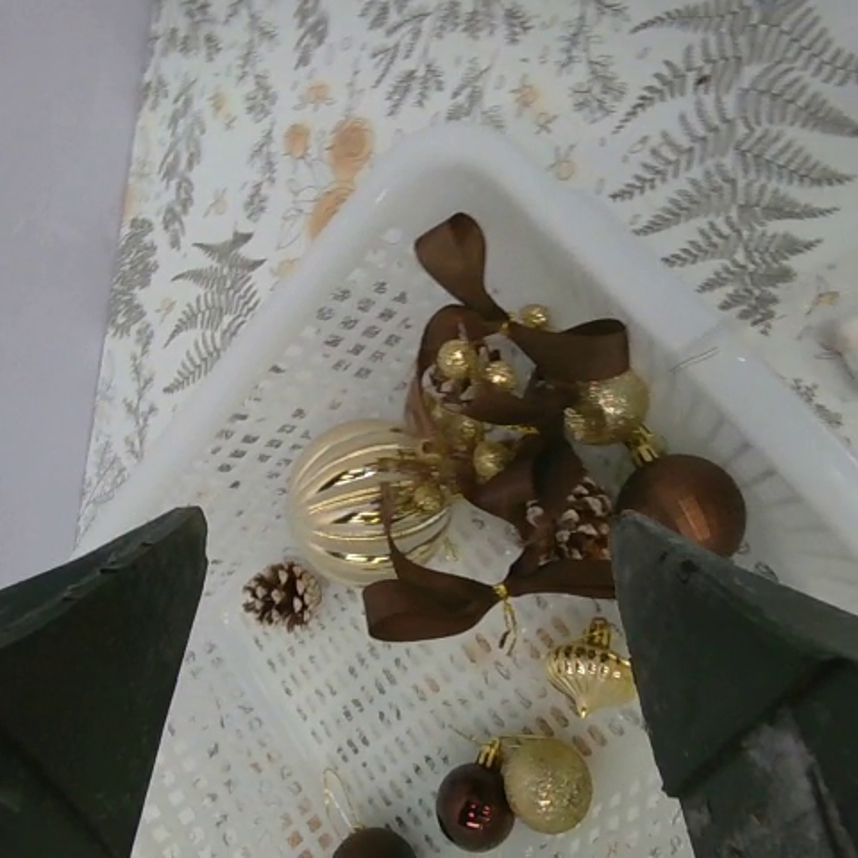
Query: my fingertips and the glitter gold ball near column 549, row 785: how far apart? Measure in m. Return JSON.
Result: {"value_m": 0.203}
Query: The gripper tips — how far from the brown ball near column 681, row 501? Measure in m. Return JSON.
Result: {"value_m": 0.145}
Query: Distance between end-effector fingertips and the striped gold ball near column 358, row 501? Measure in m. Return JSON.
Result: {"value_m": 0.140}
Query: Distance from the jaw tips to the pine cone along the approach axis? Measure in m. Return JSON.
Result: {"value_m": 0.091}
Query: is the pine cone on the gripper's right side
Return JSON.
Result: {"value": false}
